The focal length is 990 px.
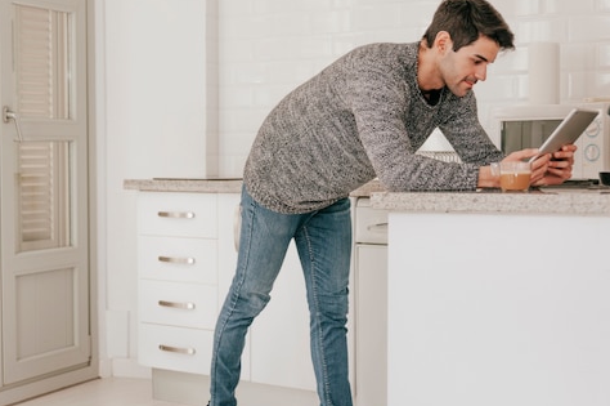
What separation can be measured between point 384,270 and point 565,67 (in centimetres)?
103

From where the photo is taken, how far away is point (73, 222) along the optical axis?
176 inches

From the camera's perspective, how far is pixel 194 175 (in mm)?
4391

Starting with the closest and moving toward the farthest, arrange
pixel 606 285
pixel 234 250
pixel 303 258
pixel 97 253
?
1. pixel 606 285
2. pixel 303 258
3. pixel 234 250
4. pixel 97 253

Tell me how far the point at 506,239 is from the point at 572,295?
18cm

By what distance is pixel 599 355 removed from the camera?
2.04 metres

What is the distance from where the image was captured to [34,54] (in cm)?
423

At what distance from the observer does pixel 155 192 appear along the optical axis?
4000mm

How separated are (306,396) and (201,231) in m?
0.76

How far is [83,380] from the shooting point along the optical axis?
4500mm

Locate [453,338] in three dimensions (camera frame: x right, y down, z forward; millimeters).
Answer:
(325, 296, 2164)

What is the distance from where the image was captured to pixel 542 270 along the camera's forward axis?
207cm

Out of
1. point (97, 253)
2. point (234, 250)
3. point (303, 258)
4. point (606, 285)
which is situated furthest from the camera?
point (97, 253)

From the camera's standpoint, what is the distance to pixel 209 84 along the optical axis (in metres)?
4.43

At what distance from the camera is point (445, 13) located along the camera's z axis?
241 centimetres

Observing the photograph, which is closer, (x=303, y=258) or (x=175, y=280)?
(x=303, y=258)

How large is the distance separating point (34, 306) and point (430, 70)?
2418 mm

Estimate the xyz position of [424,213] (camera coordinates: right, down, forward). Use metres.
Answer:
(0.26, 0.02, 2.19)

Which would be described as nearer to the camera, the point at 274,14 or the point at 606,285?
the point at 606,285

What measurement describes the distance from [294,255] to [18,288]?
1275 mm

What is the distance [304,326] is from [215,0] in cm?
165

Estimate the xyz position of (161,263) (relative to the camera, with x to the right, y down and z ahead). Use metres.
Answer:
(-0.58, 0.25, 4.01)

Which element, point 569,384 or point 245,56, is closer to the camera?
point 569,384
